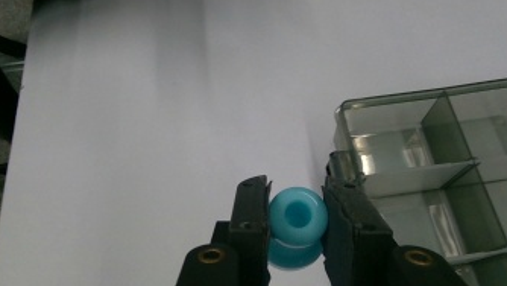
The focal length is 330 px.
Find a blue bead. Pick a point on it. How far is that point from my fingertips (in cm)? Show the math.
Where the fingertips would meet: pixel (288, 197), depth ≈ 11.2 cm
Blue bead: pixel (296, 206), depth ≈ 8.2 cm
Forward = object depth - fingertip depth = 8.2 - 11.2 = -3.0 cm
Right of the fingertips ≈ 0.0 cm
Down from the fingertips ≈ 0.0 cm
Distance = sqrt(forward^2 + right^2 + down^2) = sqrt((-3.0)^2 + 0.0^2 + 0.0^2) = 3.0 cm
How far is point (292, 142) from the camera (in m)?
0.237
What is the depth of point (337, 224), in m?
0.078
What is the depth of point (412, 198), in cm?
21.5
